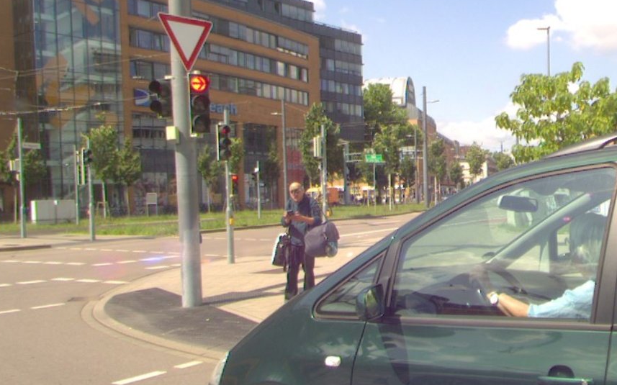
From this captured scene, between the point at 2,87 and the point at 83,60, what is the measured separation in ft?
23.7

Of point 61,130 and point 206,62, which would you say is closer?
point 206,62

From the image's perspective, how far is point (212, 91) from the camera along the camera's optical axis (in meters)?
10.5

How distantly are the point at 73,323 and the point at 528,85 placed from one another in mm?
19747

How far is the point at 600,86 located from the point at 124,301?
1898 centimetres

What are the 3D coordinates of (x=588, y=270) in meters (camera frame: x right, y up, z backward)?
(1.06, -0.29, -2.53)

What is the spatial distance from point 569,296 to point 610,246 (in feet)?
4.47

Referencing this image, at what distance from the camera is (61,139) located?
71.9 meters

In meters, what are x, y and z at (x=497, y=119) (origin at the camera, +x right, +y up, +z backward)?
(7.01, 2.61, -25.40)

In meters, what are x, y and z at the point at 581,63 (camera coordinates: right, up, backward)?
(10.08, 4.62, -24.86)

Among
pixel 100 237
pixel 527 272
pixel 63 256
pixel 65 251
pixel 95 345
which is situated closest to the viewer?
pixel 527 272

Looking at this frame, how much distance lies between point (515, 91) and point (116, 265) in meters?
15.0

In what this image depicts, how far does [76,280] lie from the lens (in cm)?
1511

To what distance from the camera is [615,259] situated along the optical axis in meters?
2.45

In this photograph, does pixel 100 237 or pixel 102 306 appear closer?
pixel 102 306

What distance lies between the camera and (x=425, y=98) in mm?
57415

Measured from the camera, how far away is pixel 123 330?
928cm

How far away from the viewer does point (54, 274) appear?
16.2 meters

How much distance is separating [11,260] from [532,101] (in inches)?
647

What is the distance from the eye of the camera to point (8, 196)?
70.5 m

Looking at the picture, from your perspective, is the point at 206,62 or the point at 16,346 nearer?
the point at 16,346

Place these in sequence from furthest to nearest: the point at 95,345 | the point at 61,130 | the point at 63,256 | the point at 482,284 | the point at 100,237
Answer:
the point at 61,130 → the point at 100,237 → the point at 63,256 → the point at 95,345 → the point at 482,284

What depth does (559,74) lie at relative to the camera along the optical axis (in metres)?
26.4
